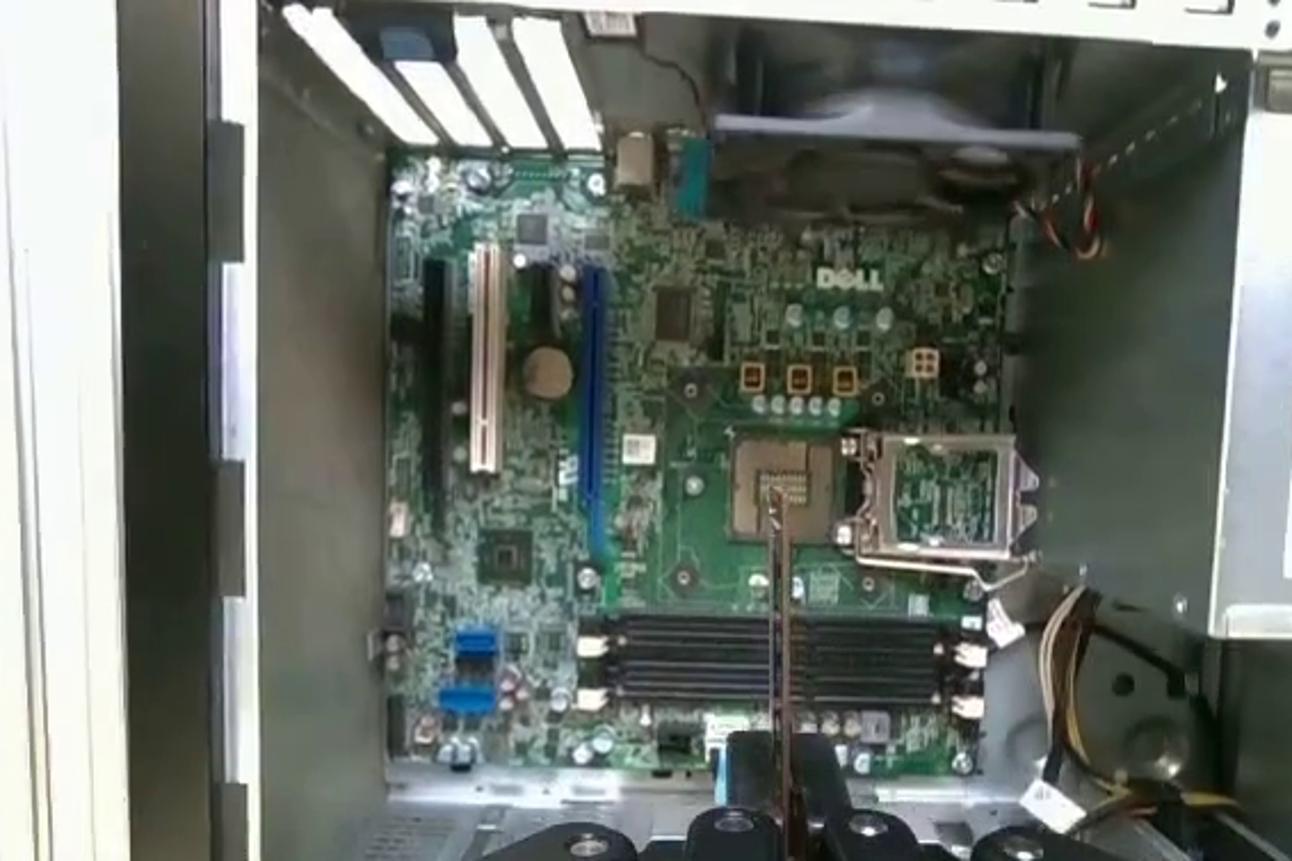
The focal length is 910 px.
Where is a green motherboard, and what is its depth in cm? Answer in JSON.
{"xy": [685, 366], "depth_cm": 35.9}
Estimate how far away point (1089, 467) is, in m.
0.298
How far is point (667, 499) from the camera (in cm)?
36.4
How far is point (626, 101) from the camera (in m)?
0.292
